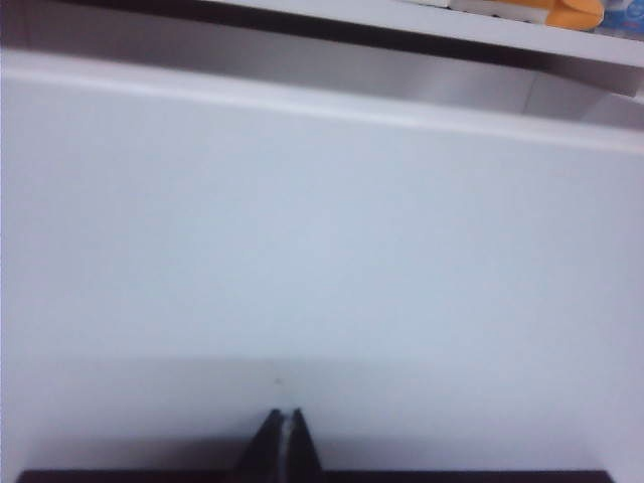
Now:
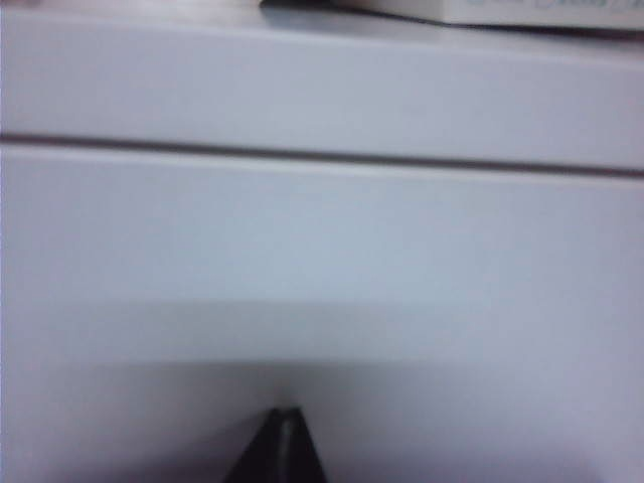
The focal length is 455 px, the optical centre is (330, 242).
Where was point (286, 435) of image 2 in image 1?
on the gripper
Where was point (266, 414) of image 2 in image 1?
on the gripper
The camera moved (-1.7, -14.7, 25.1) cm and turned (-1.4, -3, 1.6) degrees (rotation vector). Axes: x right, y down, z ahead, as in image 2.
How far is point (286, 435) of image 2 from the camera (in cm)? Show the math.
Match in image 1: it moves with the camera, so can't triangulate
Estimated depth ≈ 8.6 cm
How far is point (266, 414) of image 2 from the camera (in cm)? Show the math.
Match in image 1: it moves with the camera, so can't triangulate
Estimated depth ≈ 9.4 cm
